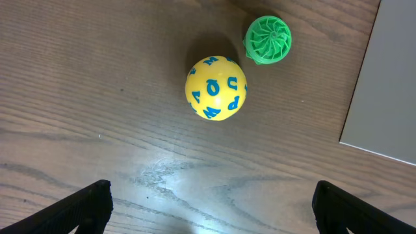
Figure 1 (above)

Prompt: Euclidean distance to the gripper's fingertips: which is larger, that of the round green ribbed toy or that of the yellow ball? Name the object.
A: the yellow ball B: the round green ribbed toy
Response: B

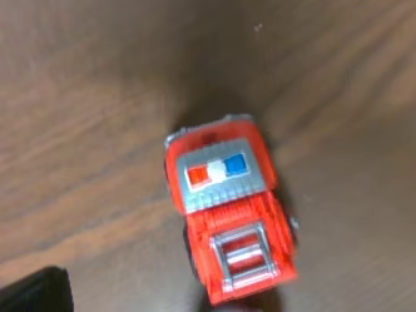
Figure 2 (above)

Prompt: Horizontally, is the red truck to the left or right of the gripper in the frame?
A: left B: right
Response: A

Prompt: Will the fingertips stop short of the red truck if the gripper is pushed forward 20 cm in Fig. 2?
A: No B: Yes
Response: A

